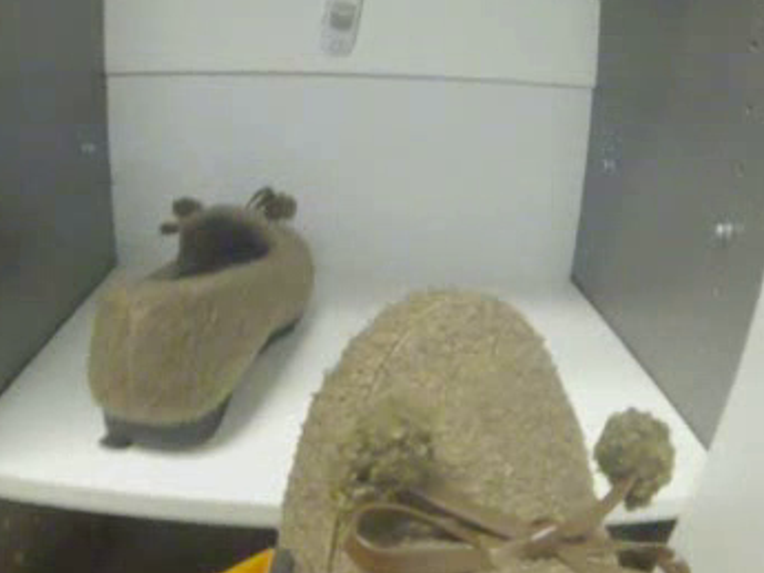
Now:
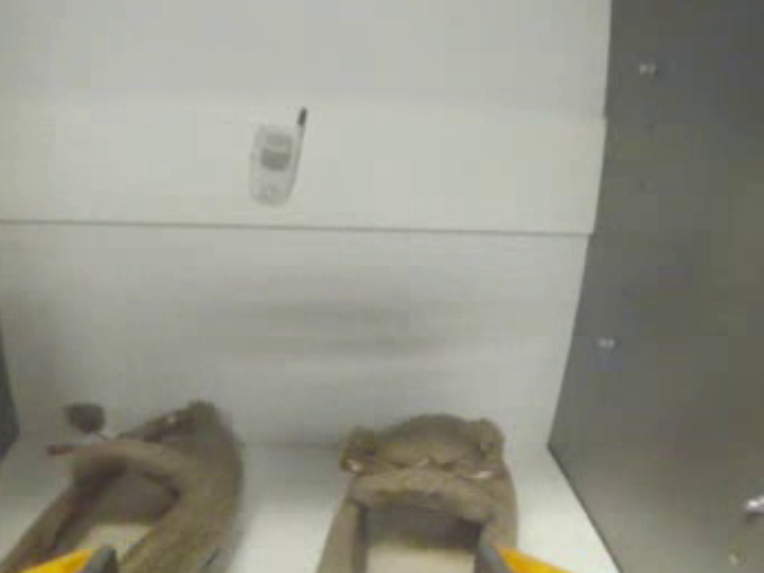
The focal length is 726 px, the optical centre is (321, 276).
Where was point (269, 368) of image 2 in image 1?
[338, 186]
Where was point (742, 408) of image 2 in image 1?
[699, 166]
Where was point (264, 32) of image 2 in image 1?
out of view
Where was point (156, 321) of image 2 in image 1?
[244, 156]
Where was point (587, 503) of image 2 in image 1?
[600, 305]
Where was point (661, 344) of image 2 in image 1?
[643, 148]
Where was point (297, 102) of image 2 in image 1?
out of view
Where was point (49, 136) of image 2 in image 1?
[164, 8]
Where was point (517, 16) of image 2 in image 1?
out of view
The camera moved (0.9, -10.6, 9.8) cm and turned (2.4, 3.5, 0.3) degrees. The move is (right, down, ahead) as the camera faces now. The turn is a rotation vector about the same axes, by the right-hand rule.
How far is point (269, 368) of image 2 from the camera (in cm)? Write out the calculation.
Same point in image 1: (338, 186)
Lens distortion: too large to triangulate
Estimated depth: about 41.7 cm
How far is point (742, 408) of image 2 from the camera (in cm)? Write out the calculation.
Same point in image 1: (699, 166)
Lens distortion: too large to triangulate
Estimated depth: about 23.3 cm
